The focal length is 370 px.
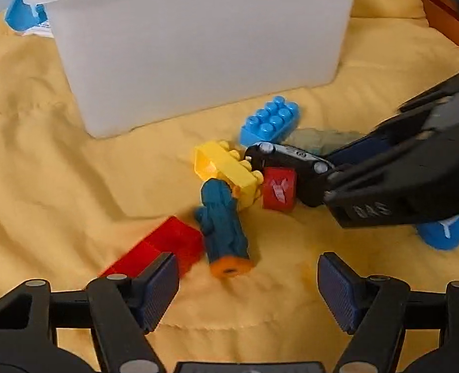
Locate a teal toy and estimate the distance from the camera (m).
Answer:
[224,226], 0.216 m

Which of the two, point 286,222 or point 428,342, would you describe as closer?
point 428,342

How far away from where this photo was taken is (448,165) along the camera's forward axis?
0.125 meters

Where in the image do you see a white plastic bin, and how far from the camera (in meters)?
(198, 21), 0.244 meters

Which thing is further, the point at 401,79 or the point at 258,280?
the point at 401,79

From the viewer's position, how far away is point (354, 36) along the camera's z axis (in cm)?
39.9

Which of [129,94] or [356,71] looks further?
[356,71]

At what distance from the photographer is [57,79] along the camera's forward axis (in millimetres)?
331

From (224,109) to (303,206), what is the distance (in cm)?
11.5

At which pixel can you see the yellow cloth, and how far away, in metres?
(48, 182), 0.243 metres

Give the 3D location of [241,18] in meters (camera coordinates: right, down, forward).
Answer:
(0.008, -0.123, 0.255)

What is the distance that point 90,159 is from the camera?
0.893 ft

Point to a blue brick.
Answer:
(271,119)

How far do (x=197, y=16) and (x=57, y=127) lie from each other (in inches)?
5.66

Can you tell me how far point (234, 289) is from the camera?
20.7 cm

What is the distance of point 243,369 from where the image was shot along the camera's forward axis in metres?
0.063

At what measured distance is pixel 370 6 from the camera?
41.2 centimetres

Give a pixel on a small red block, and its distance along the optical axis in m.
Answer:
[277, 188], 0.236 m

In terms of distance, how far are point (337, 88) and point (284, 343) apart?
24.5 centimetres

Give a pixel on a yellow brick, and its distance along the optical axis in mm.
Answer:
(226, 166), 241 mm

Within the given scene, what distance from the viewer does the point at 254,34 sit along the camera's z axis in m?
0.271

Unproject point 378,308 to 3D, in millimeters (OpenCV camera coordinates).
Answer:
(36, 30, 82)

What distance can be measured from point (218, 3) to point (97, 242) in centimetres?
17.9
